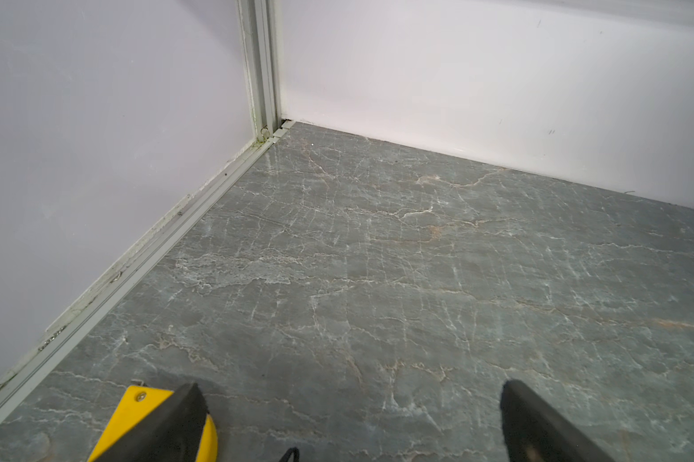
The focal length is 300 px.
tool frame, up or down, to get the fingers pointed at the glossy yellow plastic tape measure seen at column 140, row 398 down
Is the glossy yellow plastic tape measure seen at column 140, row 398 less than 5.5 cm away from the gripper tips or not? no
